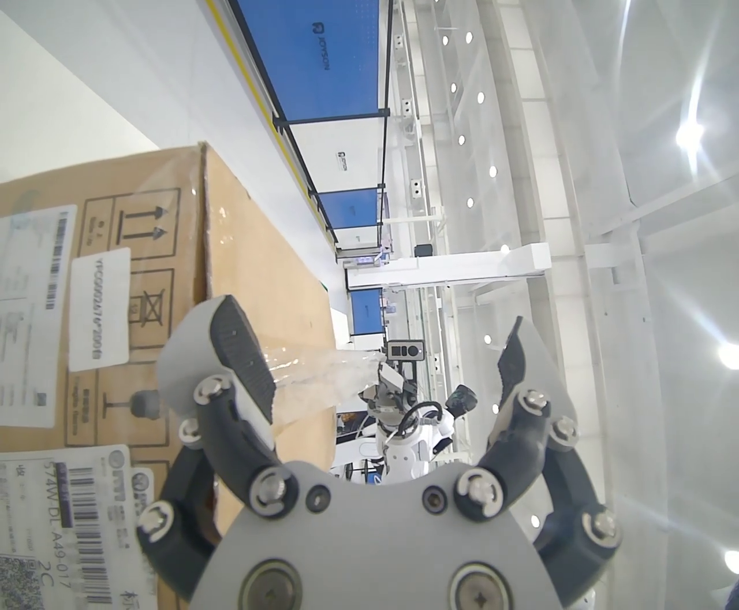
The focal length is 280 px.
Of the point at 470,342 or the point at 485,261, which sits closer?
the point at 485,261

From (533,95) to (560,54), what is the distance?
2.526ft

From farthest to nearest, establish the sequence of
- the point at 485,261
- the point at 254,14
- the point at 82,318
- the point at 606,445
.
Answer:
the point at 485,261
the point at 606,445
the point at 254,14
the point at 82,318

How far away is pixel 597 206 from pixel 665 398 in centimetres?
295.7

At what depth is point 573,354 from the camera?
4513mm

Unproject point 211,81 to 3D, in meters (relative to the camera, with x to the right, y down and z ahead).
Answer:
(-0.980, -1.314, 1.526)

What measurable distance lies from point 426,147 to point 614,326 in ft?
19.480

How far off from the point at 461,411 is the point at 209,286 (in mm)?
2166

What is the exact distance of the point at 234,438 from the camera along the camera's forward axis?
0.067 m

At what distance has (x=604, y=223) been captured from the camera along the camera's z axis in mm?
4143

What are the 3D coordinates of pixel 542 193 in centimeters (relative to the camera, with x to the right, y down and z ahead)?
(290.3, -197.6, 477.3)

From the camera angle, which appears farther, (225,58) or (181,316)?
(225,58)

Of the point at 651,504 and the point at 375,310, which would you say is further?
the point at 375,310

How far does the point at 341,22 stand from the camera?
1778 mm

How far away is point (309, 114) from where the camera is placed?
2559 millimetres

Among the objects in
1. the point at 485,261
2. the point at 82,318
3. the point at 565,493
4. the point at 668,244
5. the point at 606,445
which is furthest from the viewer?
the point at 485,261

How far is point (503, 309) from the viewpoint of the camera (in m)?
6.378

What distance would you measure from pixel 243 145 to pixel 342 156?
148.9 cm

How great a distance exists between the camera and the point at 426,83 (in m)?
6.989

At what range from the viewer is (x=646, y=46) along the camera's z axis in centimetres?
298.0

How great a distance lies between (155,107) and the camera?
1.089 meters

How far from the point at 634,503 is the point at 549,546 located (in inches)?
226.19

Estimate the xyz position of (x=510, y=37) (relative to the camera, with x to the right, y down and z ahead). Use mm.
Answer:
(2560, -5207, 4949)
